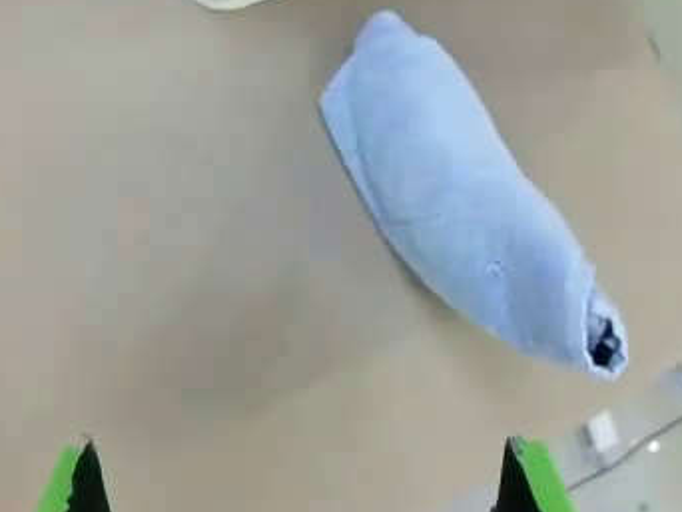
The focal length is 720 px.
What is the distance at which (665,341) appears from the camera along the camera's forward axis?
1.651 feet

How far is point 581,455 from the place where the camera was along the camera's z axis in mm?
1447

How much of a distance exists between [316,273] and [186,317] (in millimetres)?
85

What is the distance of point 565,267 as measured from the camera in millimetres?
294

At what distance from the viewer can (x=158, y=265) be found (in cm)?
43.4

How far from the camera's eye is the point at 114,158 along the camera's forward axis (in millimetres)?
430

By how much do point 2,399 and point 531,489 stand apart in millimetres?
386

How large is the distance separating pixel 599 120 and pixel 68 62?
36.7 centimetres

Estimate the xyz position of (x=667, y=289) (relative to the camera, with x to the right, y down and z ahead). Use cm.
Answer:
(24.4, 2.6, 50.4)

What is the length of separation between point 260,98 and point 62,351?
202 millimetres

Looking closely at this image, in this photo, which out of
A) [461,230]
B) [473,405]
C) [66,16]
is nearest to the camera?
[461,230]

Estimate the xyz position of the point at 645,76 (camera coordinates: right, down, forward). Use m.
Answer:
(0.232, -0.135, 0.506)

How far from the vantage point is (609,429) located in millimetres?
1445

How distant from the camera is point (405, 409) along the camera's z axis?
1.515ft

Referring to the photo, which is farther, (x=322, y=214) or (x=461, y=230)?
(x=322, y=214)

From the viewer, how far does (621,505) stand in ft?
4.821

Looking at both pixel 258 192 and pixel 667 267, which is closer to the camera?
pixel 258 192

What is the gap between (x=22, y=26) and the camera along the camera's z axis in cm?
42.0

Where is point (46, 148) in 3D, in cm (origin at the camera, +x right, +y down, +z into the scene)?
(-18.3, -6.7, 42.2)

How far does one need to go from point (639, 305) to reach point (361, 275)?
0.690 feet

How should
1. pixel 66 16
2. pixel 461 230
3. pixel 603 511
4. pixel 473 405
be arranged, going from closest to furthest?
pixel 461 230
pixel 66 16
pixel 473 405
pixel 603 511

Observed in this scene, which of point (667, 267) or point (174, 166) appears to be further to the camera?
point (667, 267)

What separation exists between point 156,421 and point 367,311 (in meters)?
0.150
